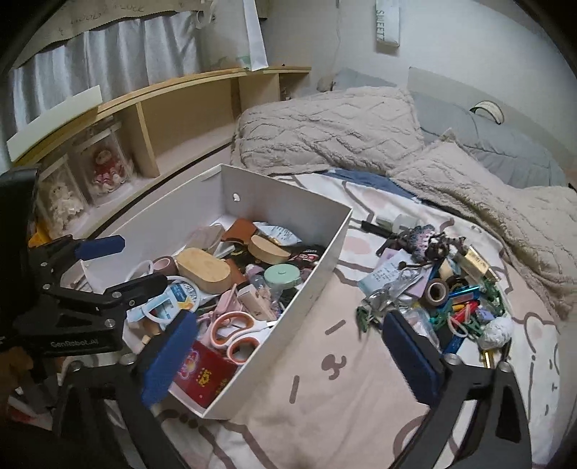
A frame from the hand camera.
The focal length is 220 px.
Which one's nearer, the point at 255,367 or the point at 376,334?
Answer: the point at 255,367
I need the actual distance from the point at 217,264 to the point at 269,83, not the on-screen one. Report lengths in millimetres. No need to be exact.
Answer: 985 mm
what is distance of the point at 202,73 to the camera
Report lengths in millimetres. No need to be exact.
Answer: 506 mm
